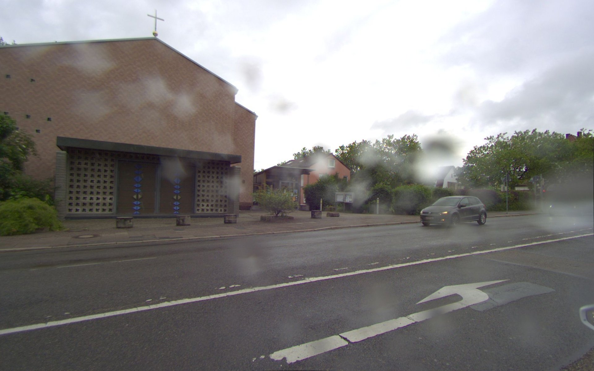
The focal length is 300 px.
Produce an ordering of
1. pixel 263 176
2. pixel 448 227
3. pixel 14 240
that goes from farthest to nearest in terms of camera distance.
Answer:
pixel 263 176 > pixel 448 227 > pixel 14 240

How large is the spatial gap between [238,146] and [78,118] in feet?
39.4

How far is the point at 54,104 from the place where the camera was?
18.7m

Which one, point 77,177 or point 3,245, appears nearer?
point 3,245

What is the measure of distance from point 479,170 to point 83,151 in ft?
177

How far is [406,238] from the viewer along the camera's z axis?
31.0 ft

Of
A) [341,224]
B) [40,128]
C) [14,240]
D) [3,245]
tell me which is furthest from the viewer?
[40,128]

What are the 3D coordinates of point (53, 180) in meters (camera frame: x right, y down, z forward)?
(-12.04, -0.35, 14.95)

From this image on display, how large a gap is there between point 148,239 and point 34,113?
14926 millimetres

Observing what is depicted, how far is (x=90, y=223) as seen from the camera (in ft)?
40.7

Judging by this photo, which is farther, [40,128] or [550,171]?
[550,171]

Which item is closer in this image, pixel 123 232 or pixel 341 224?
pixel 123 232

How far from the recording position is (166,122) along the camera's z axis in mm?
22188

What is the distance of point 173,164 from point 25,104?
8965 mm

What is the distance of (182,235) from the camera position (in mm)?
10610

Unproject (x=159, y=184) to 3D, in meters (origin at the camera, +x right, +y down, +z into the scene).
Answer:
(-8.61, -0.22, 18.71)

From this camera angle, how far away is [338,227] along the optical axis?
1345 centimetres

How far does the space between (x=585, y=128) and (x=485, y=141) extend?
1271 cm

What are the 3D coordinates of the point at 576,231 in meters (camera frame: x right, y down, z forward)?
(9.91, 1.51, 10.89)

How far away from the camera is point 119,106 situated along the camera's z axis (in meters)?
20.6

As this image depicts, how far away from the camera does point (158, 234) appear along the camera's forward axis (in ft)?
34.8

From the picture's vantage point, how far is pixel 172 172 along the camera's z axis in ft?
62.5

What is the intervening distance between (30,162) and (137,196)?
261 inches
